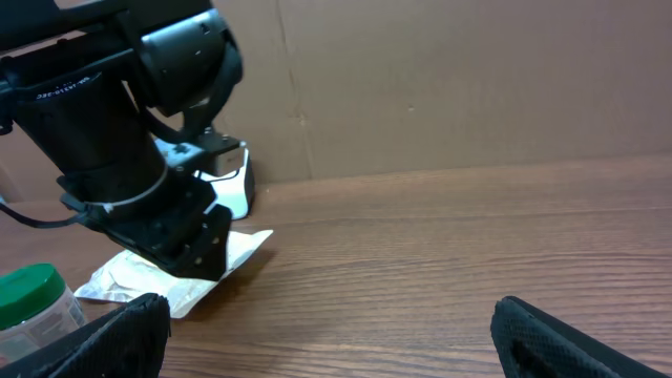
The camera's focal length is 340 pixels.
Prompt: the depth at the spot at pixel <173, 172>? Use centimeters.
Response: 25.6cm

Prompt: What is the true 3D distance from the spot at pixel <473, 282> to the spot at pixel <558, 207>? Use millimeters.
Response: 199mm

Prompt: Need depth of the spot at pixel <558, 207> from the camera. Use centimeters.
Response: 45.4cm

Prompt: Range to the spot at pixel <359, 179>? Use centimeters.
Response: 63.8cm

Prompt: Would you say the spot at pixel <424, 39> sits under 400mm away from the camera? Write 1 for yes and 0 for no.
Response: 0

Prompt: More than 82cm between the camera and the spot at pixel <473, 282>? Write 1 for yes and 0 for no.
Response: 0

